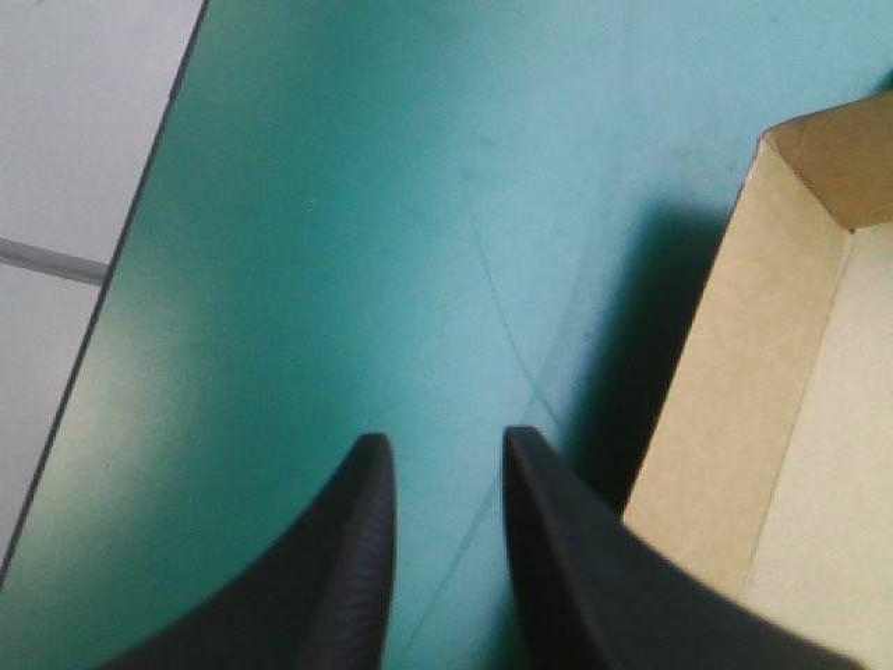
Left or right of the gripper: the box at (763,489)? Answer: Right
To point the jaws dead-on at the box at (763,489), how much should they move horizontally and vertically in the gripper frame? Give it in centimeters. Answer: Right: 15.1 centimeters, then down: 12.7 centimeters
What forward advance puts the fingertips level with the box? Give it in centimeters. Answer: 17.2 centimeters
